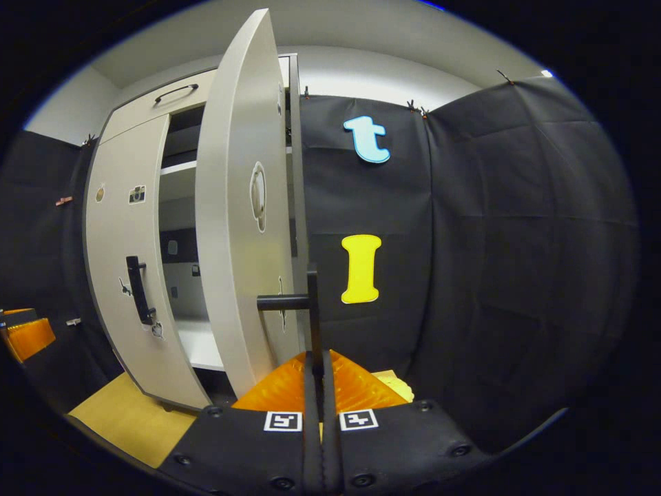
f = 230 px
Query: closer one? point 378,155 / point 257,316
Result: point 257,316
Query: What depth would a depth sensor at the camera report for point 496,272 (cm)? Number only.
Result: 62.5
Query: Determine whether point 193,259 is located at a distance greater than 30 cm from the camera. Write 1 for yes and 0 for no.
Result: 1
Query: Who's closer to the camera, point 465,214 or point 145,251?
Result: point 145,251
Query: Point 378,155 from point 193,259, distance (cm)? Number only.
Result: 83.8
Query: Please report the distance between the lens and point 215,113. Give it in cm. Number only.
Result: 8.1
